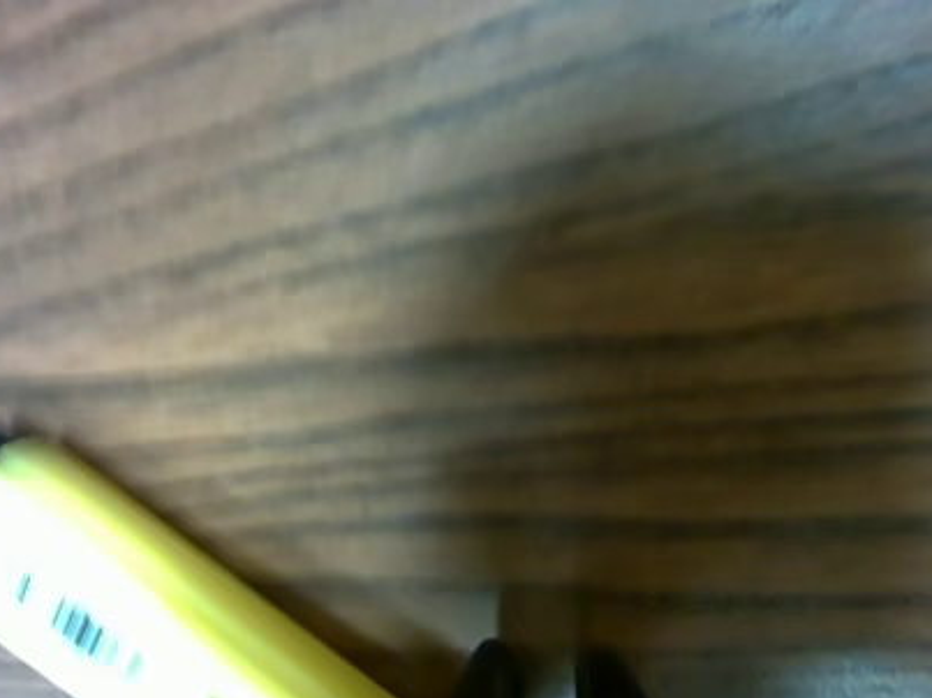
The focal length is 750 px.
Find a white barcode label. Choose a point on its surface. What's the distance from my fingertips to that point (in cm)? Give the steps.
Where the fingertips would meet: pixel (553, 688), depth ~ 9.5 cm
White barcode label: pixel (77, 622), depth ~ 9.9 cm
Forward = object depth - fingertip depth = 9.9 - 9.5 = 0.4 cm
Right of the fingertips ~ -6.3 cm
Down from the fingertips ~ -0.7 cm
Straight-line distance = sqrt(forward**2 + right**2 + down**2) = sqrt(0.4**2 + (-6.3)**2 + (-0.7)**2) = 6.4 cm
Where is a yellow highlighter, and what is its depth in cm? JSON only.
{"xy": [70, 576], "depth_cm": 9.8}
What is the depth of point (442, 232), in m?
0.088
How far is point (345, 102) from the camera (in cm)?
8.6
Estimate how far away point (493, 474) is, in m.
0.094
